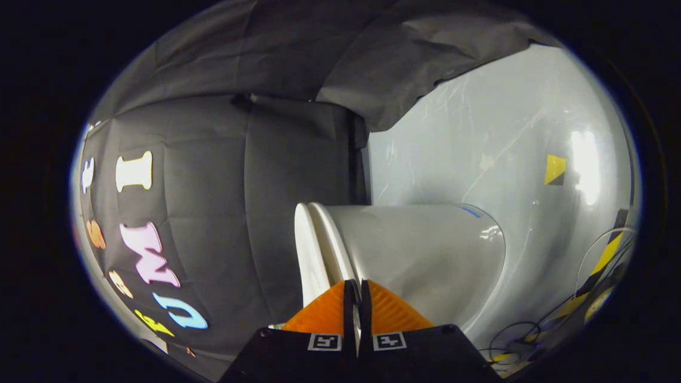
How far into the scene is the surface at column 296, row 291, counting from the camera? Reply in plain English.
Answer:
75.4 cm.
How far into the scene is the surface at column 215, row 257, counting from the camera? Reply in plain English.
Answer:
60.3 cm.
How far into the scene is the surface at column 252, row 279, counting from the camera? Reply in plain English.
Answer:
67.0 cm.
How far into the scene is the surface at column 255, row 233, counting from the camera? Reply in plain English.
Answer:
66.0 cm.
